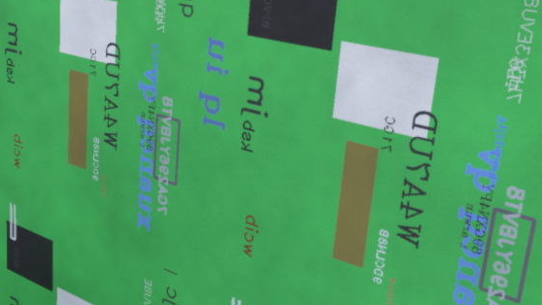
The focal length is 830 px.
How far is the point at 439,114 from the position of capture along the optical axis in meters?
0.34

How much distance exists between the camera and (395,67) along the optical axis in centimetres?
34.5

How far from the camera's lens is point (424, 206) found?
349 mm

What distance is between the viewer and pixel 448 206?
34.3 cm

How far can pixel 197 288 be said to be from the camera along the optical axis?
17.10 inches

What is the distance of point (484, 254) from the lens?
1.108 feet

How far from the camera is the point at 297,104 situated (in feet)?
1.24

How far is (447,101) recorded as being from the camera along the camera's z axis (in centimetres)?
33.5

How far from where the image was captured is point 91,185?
1.538 feet
